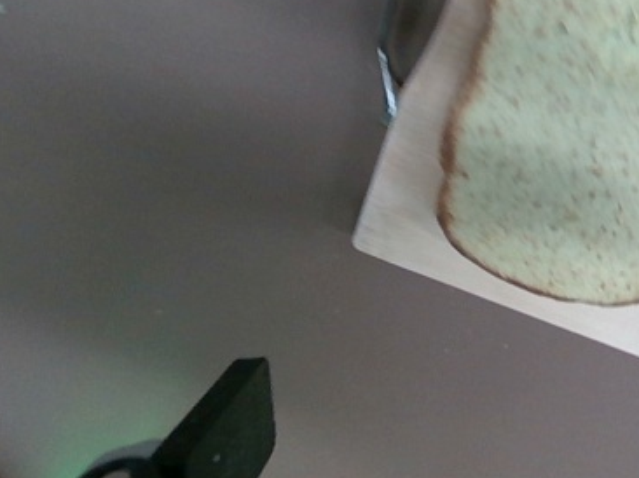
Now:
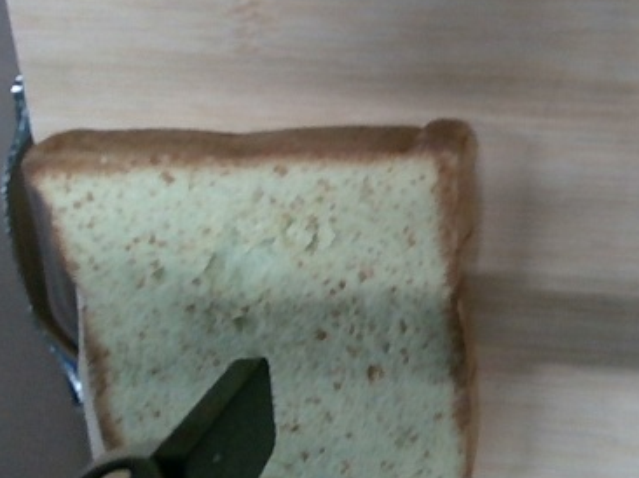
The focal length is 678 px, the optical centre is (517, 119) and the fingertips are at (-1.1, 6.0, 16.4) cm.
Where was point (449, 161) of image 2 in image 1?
out of view
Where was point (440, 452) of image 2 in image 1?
out of view
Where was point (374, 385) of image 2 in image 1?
out of view
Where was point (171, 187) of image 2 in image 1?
out of view
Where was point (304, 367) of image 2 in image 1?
[630, 131]
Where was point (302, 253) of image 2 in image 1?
out of view
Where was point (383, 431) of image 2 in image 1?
out of view
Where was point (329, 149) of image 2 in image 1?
out of view
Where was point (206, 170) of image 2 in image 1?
out of view
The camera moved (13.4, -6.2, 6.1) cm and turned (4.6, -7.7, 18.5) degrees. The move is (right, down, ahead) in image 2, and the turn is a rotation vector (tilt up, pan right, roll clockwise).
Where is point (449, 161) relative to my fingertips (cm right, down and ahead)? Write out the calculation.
Match in image 1: out of view, so can't triangulate
Estimated depth ≈ 16.1 cm
Right of the camera = (x - centre x) × depth / focal length = (449 - 517) × 16.1 / 678 = -1.6 cm
Down from the camera = (y - centre y) × depth / focal length = (161 - 119) × 16.1 / 678 = 1.0 cm
Offset = (right, down, depth) - fingertips = (-1.6, 1.0, 16.1) - (-1.1, 6.0, 16.4) = (-0.5, -5.0, -0.3) cm
Between the fingers? no
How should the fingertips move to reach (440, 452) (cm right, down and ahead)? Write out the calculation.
Match in image 1: out of view, so can't triangulate
Estimated depth ≈ 18.6 cm
Right of the camera = (x - centre x) × depth / focal length = (440 - 517) × 18.6 / 678 = -2.1 cm
Down from the camera = (y - centre y) × depth / focal length = (452 - 119) × 18.6 / 678 = 9.1 cm
Offset = (right, down, depth) - fingertips = (-2.1, 9.1, 18.6) - (-1.1, 6.0, 16.4) = (-1.0, 3.1, 2.2) cm
Between the fingers? no
